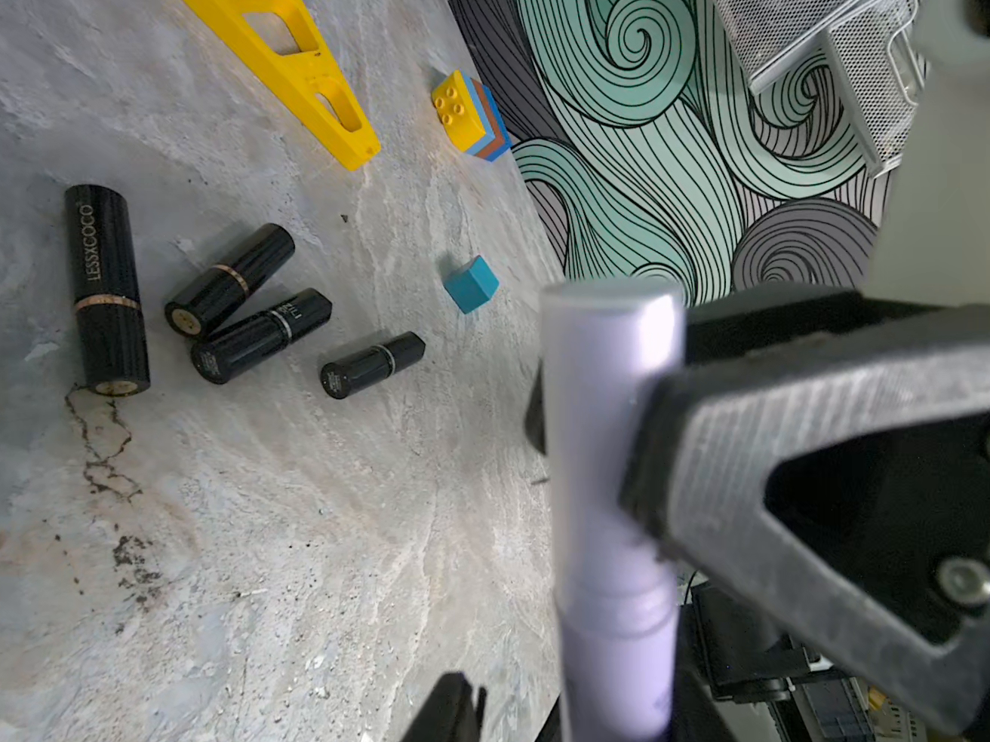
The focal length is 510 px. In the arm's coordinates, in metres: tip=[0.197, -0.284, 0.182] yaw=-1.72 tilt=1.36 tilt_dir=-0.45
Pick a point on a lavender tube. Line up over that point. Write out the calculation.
Lavender tube: pixel (623, 727)
Going straight down, the gripper lands at: (566, 694)
Offset right in the picture ~ -0.014 m, ignoring height (the point only appears right of the landing spot because of the viewpoint)
Offset up in the picture ~ -0.009 m
Picture right, in the arm's axes = (cos(yaw), sin(yaw)) = (cos(-1.72), sin(-1.72)) = (-0.149, -0.989)
Picture up, in the arm's axes = (-sin(yaw), cos(yaw)) = (0.989, -0.149)
Move = offset right * picture right + offset up * picture up = -0.014 * (-0.149, -0.989) + (-0.009) * (0.989, -0.149) = (-0.007, 0.015) m
Goal = tip + move = (0.197, -0.284) + (-0.007, 0.015) = (0.190, -0.269) m
Distance to move = sqrt((-0.007)**2 + 0.015**2) = 0.017 m
Already lined up (within 0.02 m)? 0.017 < 0.02, so yes
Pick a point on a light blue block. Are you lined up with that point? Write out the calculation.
Light blue block: pixel (472, 283)
Going straight down, the gripper lands at: (566, 694)
Offset right in the picture ~ 0.071 m, ignoring height (the point only appears left of the landing spot because of the viewpoint)
Offset up in the picture ~ 0.327 m
Picture right, in the arm's axes = (cos(yaw), sin(yaw)) = (cos(-1.72), sin(-1.72)) = (-0.149, -0.989)
Picture up, in the arm's axes = (-sin(yaw), cos(yaw)) = (0.989, -0.149)
Move = offset right * picture right + offset up * picture up = 0.071 * (-0.149, -0.989) + 0.327 * (0.989, -0.149) = (0.313, -0.119) m
Goal = tip + move = (0.197, -0.284) + (0.313, -0.119) = (0.510, -0.403) m
Distance to move = sqrt(0.313**2 + (-0.119)**2) = 0.335 m
Lined up (within 0.02 m)? 0.335 >= 0.02, so no
